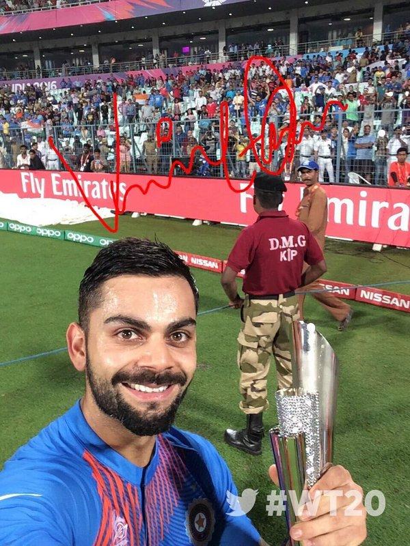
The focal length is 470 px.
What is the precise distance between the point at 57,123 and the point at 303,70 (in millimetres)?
13841

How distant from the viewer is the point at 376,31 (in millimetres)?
29938

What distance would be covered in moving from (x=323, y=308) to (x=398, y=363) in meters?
1.89

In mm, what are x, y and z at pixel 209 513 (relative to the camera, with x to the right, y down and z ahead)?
(15, 835, 1646)

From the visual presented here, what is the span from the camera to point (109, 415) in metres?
1.35

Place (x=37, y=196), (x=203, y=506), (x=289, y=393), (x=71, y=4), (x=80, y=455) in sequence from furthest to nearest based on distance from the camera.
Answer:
(x=71, y=4)
(x=37, y=196)
(x=203, y=506)
(x=80, y=455)
(x=289, y=393)

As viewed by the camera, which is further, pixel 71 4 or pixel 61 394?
pixel 71 4

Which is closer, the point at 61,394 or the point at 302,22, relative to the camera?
the point at 61,394

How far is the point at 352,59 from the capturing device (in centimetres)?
2477

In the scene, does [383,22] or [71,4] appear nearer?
[383,22]

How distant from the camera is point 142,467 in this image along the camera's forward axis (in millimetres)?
1491

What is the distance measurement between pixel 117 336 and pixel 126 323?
0.04m

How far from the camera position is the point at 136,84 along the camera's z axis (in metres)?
32.3

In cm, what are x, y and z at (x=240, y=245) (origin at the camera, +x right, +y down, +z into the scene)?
(28, -22, 381)

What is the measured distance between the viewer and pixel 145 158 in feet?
47.4

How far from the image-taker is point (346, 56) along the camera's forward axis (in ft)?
86.6

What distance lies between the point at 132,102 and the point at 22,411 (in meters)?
22.4

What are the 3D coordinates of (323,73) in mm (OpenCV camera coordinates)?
(5766, -9720, 23094)

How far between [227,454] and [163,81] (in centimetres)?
3132

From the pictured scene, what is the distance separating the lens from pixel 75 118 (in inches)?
1112

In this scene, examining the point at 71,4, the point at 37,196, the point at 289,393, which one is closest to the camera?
the point at 289,393

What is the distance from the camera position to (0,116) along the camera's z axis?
3012cm

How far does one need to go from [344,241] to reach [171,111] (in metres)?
15.1
